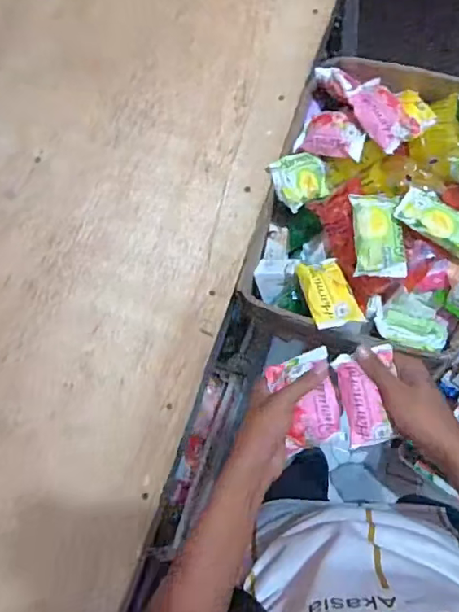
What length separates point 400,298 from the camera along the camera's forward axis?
0.688m

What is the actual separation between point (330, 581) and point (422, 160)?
520mm

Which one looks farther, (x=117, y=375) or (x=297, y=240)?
(x=297, y=240)

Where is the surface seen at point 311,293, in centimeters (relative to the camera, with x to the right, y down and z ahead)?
(10.4, -1.7, 63.3)

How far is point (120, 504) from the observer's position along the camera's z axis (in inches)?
24.73

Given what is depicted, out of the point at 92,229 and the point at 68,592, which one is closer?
the point at 68,592

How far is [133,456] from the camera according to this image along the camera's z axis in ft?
2.093

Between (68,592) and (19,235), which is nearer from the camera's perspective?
(68,592)

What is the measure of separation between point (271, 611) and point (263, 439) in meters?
0.141

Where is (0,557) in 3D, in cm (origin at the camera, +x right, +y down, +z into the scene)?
(-24.9, 28.1, 64.2)

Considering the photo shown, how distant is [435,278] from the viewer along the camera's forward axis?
0.627 meters

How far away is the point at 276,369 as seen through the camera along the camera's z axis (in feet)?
1.847

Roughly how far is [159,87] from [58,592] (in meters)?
0.624

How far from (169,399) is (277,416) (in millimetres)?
176

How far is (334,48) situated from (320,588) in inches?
33.90

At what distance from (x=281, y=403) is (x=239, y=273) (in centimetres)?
19.9

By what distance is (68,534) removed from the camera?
2.082 feet

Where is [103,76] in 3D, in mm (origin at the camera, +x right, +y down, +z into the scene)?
(-164, -315, 742)

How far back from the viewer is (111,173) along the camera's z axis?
702 millimetres

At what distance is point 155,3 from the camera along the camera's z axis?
2.456 ft

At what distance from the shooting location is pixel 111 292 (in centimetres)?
67.4
